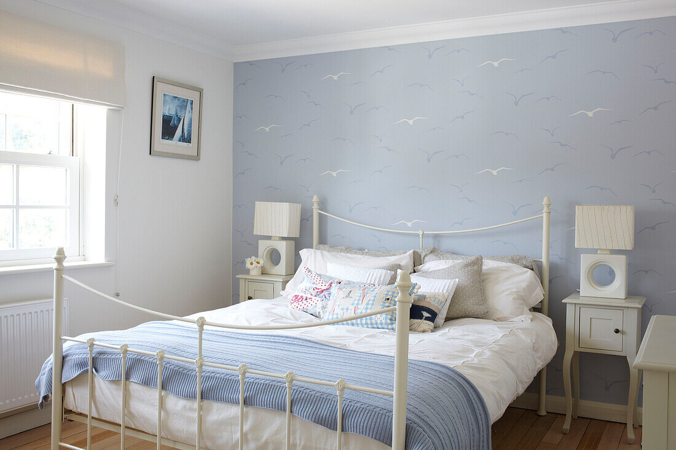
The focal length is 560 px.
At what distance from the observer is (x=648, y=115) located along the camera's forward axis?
3.15 metres

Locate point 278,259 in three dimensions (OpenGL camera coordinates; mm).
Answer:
(-447, -264, -4215)

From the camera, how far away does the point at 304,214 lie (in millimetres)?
4137

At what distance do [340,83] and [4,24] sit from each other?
6.76 ft

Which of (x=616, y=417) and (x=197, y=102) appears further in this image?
(x=197, y=102)

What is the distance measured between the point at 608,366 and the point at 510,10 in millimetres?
2173

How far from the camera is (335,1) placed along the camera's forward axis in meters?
3.22

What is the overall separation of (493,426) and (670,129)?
75.7 inches

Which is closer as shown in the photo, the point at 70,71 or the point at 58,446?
the point at 58,446

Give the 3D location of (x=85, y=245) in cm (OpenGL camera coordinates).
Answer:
(-155, -12, -343)

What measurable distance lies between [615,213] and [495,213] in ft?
2.40

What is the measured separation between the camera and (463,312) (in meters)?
3.01

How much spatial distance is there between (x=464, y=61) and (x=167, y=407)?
2724mm

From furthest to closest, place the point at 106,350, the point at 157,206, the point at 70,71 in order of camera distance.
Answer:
1. the point at 157,206
2. the point at 70,71
3. the point at 106,350

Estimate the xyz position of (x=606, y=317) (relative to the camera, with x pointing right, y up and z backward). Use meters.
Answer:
(1.44, -0.50, -2.99)

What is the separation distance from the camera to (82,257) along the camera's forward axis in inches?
135

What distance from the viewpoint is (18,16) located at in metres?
2.84

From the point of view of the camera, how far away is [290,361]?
2006mm

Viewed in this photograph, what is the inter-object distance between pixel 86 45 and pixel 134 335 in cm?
179

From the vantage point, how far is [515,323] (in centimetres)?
292

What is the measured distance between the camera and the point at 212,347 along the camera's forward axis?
2.18 meters

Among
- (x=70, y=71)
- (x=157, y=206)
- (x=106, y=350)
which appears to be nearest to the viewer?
(x=106, y=350)

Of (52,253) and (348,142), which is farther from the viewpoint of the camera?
(348,142)
